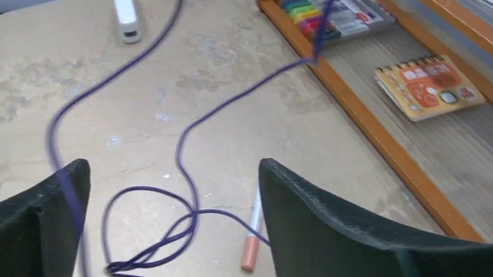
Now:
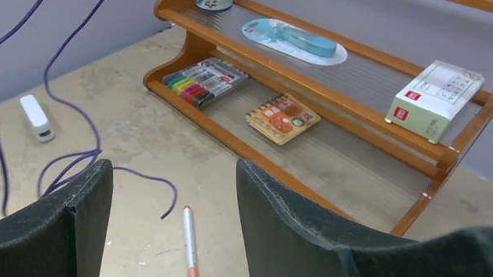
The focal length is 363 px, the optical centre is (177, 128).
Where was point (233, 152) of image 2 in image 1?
[344, 112]
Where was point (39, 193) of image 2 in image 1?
[107, 100]
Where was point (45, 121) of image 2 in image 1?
[133, 20]
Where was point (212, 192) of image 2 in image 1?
[303, 154]
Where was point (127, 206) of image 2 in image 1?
[198, 141]
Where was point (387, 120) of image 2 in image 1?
out of view
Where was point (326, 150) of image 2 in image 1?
[476, 145]
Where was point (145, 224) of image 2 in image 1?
[212, 167]
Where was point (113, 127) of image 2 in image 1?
[207, 45]
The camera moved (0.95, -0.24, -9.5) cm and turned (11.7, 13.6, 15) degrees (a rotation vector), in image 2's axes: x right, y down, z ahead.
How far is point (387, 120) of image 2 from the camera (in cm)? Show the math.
Same point in image 1: out of view, so can't triangulate
Depth ≈ 39.7 cm
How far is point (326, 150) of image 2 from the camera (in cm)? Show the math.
Same point in image 1: (476, 145)
Lens distortion: too large to triangulate
Depth ≈ 58.2 cm
